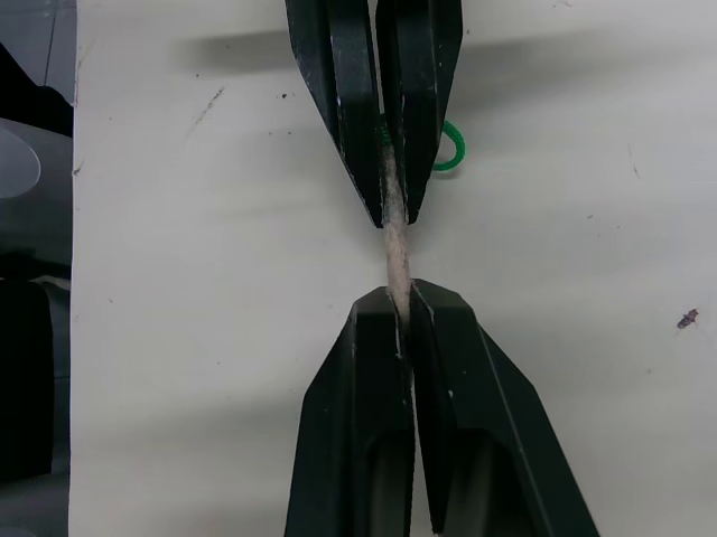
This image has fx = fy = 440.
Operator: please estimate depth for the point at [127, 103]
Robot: About 14.5 centimetres.
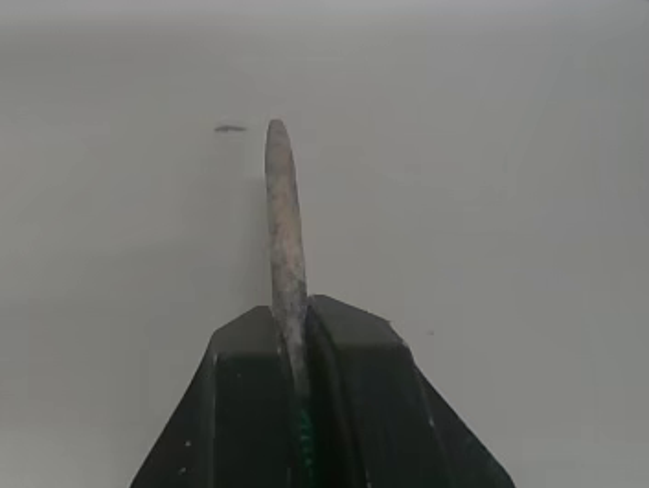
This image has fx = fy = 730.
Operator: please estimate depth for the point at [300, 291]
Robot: About 9.9 centimetres.
